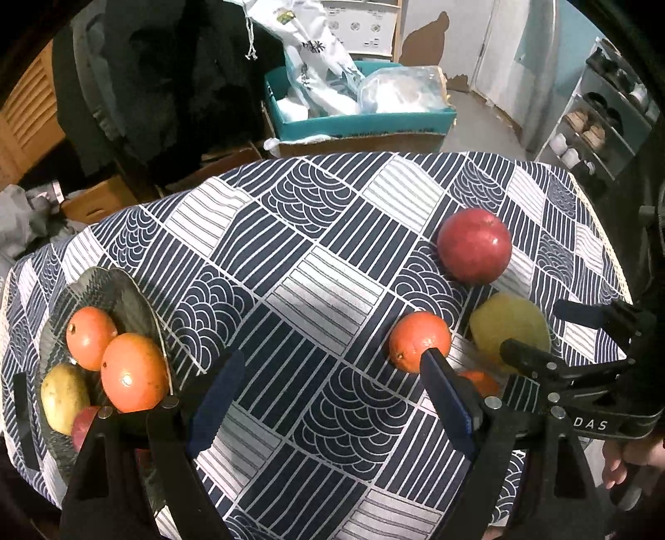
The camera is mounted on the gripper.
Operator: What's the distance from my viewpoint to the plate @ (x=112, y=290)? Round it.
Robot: 8 in
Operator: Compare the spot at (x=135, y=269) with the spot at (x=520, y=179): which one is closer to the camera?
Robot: the spot at (x=135, y=269)
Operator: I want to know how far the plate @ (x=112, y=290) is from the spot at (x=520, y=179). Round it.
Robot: 21 in
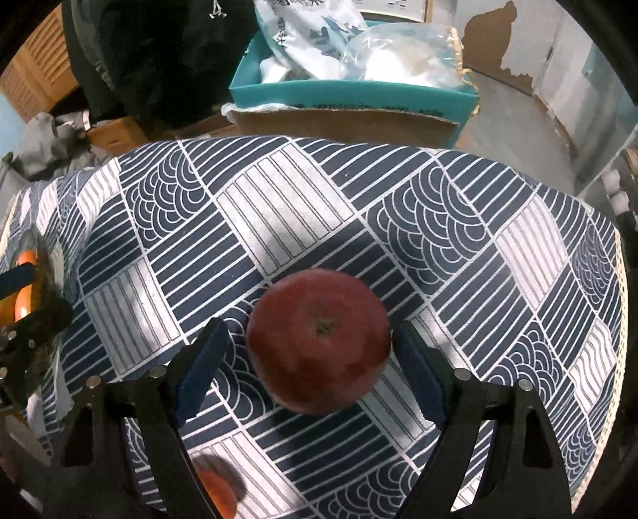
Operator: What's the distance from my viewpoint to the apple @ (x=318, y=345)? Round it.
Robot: 4 in
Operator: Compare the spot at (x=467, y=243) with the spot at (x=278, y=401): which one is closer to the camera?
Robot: the spot at (x=278, y=401)
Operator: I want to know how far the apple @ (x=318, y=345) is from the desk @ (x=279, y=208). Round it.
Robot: 4 in
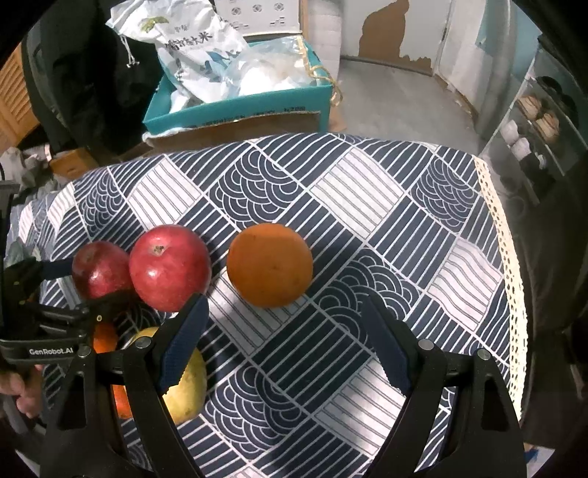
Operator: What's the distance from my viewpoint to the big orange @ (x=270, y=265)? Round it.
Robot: 6 in
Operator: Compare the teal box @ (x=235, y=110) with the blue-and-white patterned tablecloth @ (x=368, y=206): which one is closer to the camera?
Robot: the blue-and-white patterned tablecloth
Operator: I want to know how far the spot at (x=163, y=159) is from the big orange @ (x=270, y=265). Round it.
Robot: 7 in
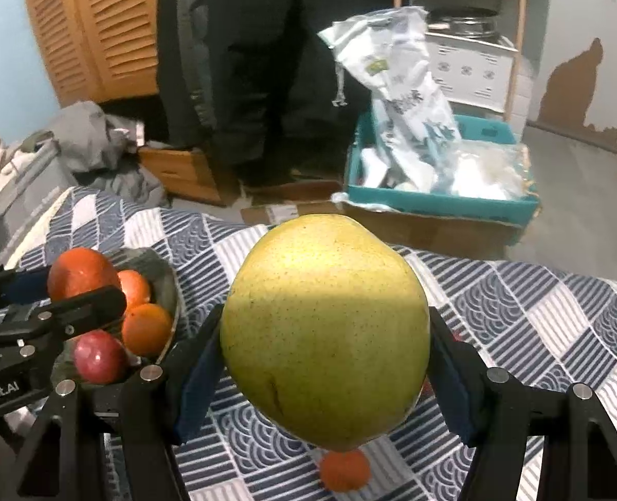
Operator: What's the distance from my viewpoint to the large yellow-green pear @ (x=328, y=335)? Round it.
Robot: 3 in
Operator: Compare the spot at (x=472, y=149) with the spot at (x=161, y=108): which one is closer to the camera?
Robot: the spot at (x=472, y=149)
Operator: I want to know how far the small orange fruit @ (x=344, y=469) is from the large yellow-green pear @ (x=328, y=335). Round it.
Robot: 9 in
